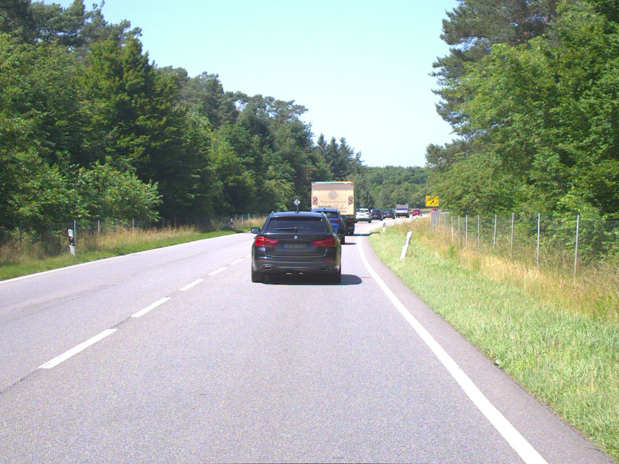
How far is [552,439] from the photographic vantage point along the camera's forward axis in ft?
29.2

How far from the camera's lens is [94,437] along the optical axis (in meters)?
8.83

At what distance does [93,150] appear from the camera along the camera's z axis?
79209 mm

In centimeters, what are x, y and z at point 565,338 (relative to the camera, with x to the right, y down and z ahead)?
(268, 111, 1393)

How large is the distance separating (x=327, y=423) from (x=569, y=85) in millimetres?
32417

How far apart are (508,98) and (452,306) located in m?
23.0

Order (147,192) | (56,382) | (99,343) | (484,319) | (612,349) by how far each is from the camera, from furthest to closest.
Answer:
(147,192) > (484,319) > (99,343) > (612,349) > (56,382)

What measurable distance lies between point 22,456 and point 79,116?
72.8 meters

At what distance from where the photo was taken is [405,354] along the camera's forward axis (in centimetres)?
1410

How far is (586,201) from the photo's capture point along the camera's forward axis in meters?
40.4

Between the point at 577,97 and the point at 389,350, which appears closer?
the point at 389,350

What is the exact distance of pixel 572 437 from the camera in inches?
354

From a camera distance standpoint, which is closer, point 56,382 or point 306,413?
point 306,413

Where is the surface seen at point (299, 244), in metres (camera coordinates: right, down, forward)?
(-0.19, 0.24, 25.87)

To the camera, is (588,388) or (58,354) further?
(58,354)

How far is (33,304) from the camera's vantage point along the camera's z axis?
67.4ft

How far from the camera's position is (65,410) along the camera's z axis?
394 inches

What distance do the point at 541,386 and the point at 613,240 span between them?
2639 centimetres

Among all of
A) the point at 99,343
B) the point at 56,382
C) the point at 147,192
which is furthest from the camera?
the point at 147,192

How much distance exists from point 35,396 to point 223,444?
2.70 meters

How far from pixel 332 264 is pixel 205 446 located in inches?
683

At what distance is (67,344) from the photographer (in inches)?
579

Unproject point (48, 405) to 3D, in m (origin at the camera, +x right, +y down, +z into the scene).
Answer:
(-2.01, 1.33, 10.21)
